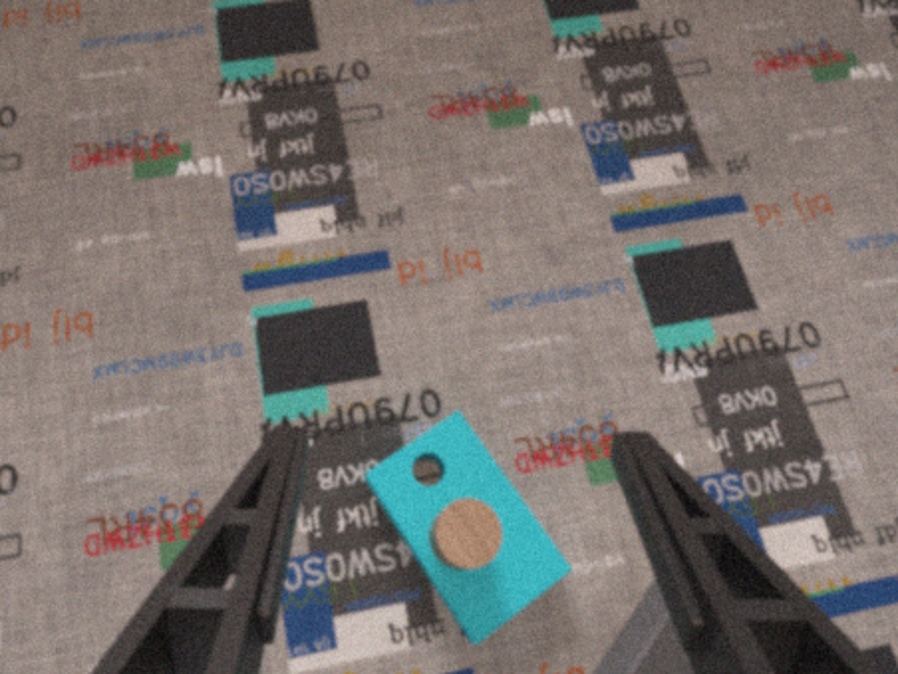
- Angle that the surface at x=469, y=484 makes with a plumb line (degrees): 90
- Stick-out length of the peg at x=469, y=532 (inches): 1
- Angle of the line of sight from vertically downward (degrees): 19
